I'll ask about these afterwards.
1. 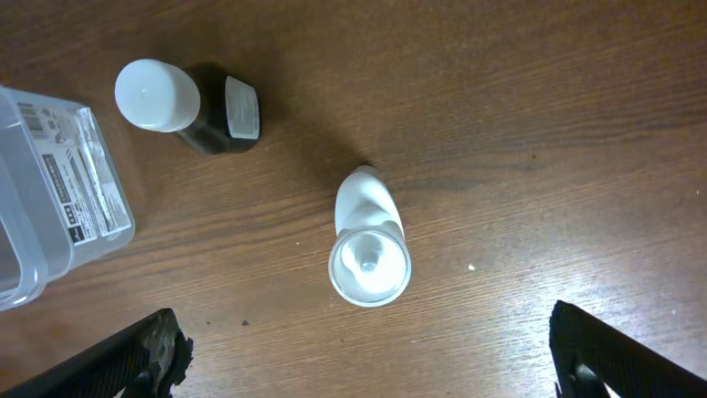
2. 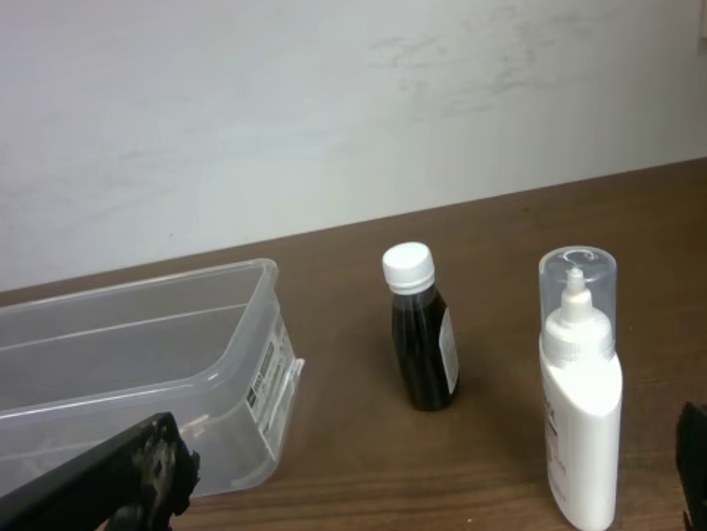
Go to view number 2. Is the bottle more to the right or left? right
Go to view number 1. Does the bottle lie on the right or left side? left
